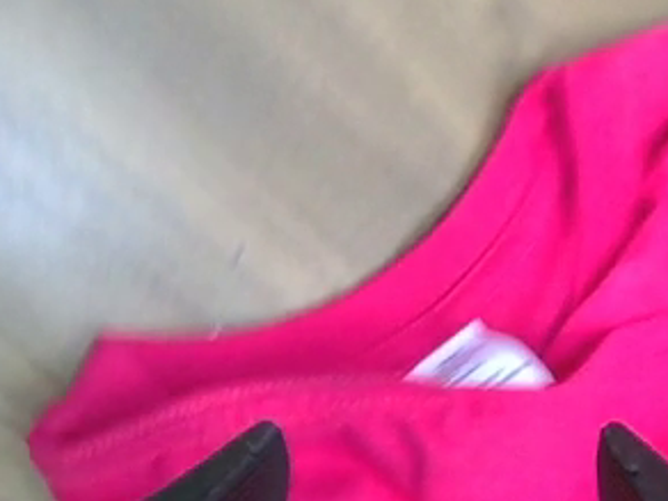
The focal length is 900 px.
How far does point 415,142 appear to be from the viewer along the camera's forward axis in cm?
26.7

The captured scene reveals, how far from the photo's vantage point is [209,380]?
24.0 centimetres

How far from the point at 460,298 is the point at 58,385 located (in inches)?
4.46

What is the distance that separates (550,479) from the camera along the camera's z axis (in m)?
0.272

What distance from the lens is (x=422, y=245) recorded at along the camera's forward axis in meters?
0.264

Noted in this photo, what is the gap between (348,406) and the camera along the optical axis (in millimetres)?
247

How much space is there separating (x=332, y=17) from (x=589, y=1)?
91 mm

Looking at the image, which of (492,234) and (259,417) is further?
(492,234)

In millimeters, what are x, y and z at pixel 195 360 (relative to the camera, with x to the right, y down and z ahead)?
(-35, 29, 239)

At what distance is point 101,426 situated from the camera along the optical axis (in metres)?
0.229

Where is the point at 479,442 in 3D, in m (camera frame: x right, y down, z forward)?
(0.044, 0.058, 0.264)

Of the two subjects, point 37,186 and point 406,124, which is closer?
point 37,186

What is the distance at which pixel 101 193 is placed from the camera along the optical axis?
23.5 cm

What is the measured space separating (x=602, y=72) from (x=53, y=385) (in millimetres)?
188

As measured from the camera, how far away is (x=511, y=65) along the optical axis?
0.918ft

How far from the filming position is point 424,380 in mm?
258

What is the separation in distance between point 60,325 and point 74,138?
0.150ft

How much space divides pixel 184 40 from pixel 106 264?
61mm

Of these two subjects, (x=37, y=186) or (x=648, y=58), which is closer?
(x=37, y=186)

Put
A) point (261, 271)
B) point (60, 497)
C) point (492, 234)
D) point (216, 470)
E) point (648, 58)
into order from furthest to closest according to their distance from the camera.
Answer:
point (648, 58) > point (492, 234) > point (261, 271) > point (60, 497) > point (216, 470)

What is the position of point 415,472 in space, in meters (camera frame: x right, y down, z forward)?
(0.024, 0.065, 0.258)

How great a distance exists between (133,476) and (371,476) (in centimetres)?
6.5

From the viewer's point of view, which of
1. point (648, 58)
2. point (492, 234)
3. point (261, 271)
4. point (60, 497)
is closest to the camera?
point (60, 497)
